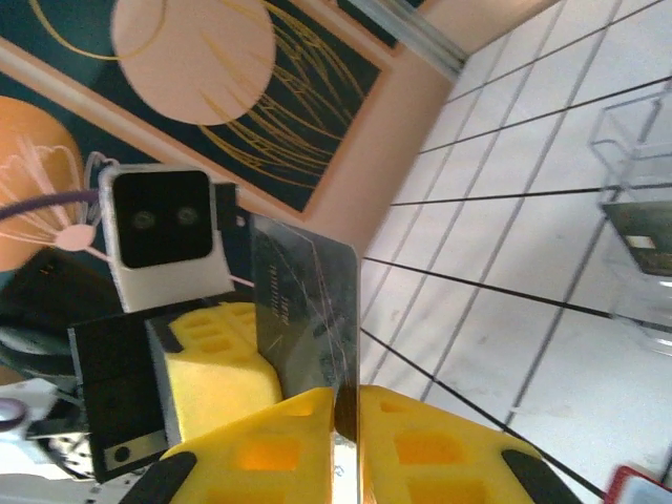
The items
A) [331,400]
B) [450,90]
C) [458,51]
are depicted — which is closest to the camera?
[331,400]

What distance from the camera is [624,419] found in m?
0.23

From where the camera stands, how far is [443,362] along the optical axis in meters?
0.39

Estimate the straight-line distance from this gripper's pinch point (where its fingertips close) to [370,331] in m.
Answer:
0.46

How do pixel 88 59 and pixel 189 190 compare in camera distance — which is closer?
pixel 189 190

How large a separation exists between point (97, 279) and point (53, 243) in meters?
0.49

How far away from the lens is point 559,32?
0.50 metres

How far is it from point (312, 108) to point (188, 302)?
62.2 centimetres

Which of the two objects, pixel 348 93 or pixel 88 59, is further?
pixel 348 93

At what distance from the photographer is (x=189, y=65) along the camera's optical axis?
0.67m

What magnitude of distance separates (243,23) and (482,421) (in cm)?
68.8

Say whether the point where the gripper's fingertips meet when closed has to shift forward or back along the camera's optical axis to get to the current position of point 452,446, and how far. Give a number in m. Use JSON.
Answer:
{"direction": "back", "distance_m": 0.024}

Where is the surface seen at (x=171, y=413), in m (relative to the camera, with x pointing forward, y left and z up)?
(0.136, 0.054, -0.052)

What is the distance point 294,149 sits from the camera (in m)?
0.73

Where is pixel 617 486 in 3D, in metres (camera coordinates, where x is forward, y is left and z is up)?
(0.217, -0.149, -0.122)

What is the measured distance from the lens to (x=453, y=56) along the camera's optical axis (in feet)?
2.54

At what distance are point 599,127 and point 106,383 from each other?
41.3 centimetres

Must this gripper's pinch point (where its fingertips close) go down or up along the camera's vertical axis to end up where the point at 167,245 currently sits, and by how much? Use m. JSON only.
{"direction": "up", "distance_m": 0.039}

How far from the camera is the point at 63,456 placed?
264mm

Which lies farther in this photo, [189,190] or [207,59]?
[207,59]

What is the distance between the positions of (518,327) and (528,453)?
297mm

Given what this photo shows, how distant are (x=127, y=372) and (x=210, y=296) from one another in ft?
0.14

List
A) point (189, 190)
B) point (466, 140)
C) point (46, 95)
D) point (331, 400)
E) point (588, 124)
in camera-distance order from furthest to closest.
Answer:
1. point (46, 95)
2. point (466, 140)
3. point (588, 124)
4. point (189, 190)
5. point (331, 400)

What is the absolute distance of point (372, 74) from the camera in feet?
2.49

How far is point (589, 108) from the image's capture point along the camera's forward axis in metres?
0.39

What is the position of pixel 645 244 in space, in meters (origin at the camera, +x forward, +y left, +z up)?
(0.219, -0.165, 0.007)

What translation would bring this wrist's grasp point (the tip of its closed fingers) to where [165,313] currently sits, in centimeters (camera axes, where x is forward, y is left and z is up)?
(8.0, 7.3, 1.1)
